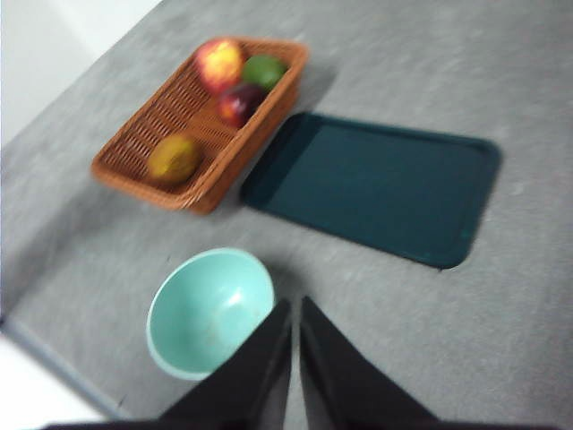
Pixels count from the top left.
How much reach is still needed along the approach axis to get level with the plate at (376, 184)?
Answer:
Roughly 328 mm.
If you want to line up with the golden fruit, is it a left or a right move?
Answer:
Left.
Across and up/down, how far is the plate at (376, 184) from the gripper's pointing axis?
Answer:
Right: 92 mm, down: 60 mm.
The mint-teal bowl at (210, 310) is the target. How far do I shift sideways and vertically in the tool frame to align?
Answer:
Left: 85 mm, down: 170 mm.
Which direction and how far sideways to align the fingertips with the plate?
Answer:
Right: 92 mm.
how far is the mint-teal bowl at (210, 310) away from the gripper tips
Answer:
Roughly 311 mm.
